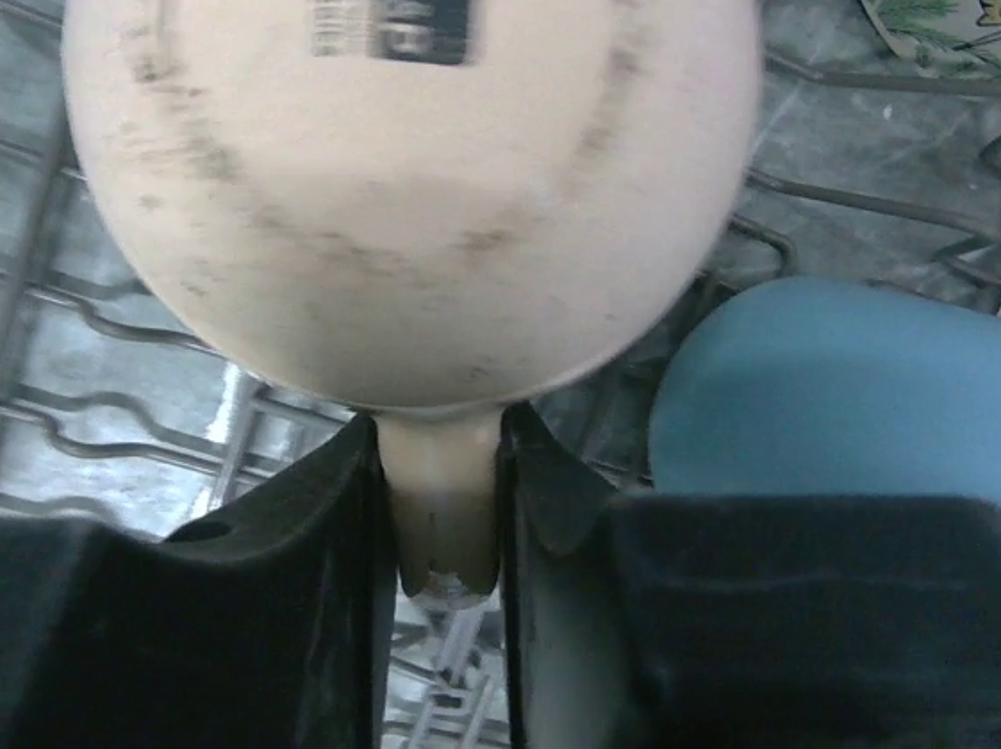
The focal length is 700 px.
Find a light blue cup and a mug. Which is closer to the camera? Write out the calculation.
Light blue cup: at (816, 384), depth ≈ 13.3 cm
Mug: at (416, 143), depth ≈ 8.0 cm
Compare the depths: 8.0 < 13.3
Closer to the camera: mug
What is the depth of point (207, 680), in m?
0.050
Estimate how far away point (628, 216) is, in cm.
8.6
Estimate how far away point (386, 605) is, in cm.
12.4
